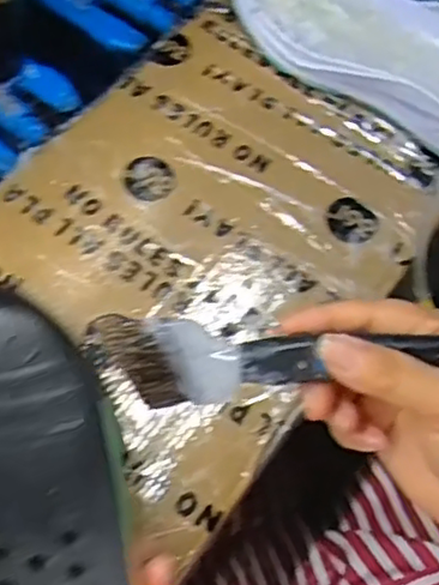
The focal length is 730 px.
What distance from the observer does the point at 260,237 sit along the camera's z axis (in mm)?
461

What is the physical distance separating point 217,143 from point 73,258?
0.403 ft

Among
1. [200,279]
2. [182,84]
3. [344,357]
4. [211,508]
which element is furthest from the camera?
[182,84]

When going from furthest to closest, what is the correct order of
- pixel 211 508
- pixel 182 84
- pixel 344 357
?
1. pixel 182 84
2. pixel 211 508
3. pixel 344 357

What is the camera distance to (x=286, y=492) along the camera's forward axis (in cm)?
64.6

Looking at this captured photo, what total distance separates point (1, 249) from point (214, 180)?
13.8 centimetres

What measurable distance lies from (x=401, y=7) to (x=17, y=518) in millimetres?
401

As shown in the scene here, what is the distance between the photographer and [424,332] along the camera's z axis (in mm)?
298

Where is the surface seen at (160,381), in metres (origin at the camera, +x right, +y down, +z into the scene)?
(-0.023, 0.034, 0.291)

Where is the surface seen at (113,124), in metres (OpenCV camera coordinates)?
(-0.071, -0.113, 0.486)

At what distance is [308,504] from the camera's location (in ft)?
2.096

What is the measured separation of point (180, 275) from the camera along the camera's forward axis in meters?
0.451

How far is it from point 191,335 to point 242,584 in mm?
358

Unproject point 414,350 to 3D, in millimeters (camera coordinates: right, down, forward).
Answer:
(77, 22, 286)

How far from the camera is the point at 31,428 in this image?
1.281 feet

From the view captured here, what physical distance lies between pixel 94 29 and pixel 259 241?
0.832 ft

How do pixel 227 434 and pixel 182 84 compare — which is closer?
pixel 227 434

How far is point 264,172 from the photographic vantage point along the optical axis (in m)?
0.479

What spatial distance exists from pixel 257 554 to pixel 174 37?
40.8cm

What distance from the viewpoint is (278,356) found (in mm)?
288

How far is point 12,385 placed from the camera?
403mm

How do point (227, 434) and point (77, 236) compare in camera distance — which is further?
point (77, 236)
